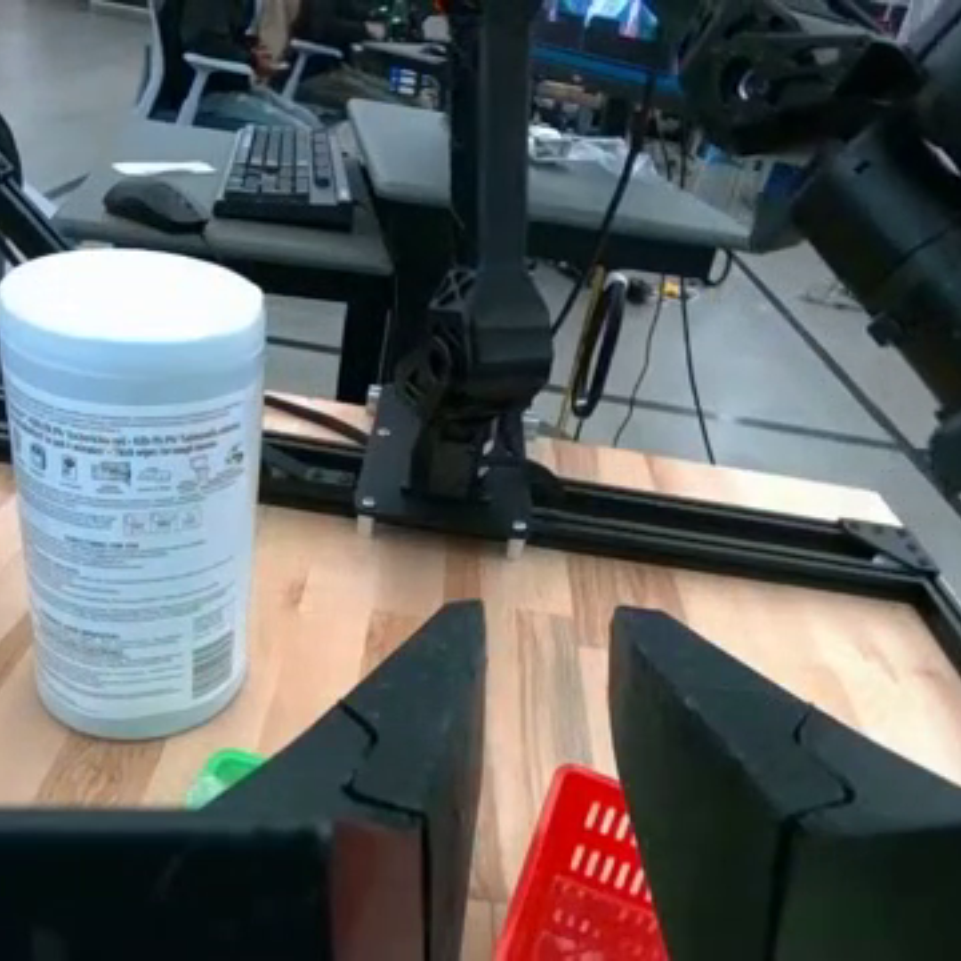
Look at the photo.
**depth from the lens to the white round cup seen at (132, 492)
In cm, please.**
35.5 cm

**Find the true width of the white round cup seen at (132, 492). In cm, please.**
10.0 cm

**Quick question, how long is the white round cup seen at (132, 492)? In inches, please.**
9.0 in

